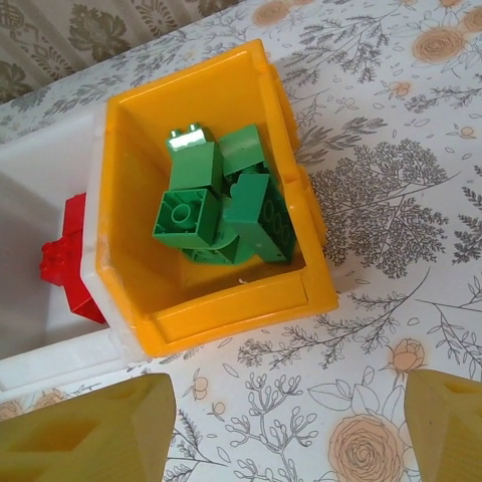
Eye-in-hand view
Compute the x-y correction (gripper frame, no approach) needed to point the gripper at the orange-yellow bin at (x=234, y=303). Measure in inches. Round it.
1 inch left, 2 inches down.

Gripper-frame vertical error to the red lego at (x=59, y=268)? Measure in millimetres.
Go 72 millimetres down.

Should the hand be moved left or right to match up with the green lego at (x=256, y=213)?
Left.

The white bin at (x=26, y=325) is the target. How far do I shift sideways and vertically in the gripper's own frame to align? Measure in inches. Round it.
It's 8 inches left and 4 inches down.

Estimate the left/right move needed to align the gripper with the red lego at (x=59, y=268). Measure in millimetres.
171 millimetres left.

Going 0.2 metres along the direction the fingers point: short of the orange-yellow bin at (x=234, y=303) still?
No.

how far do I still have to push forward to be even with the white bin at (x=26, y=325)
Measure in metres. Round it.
0.17 metres.

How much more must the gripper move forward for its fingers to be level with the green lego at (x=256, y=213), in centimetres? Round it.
13 centimetres.

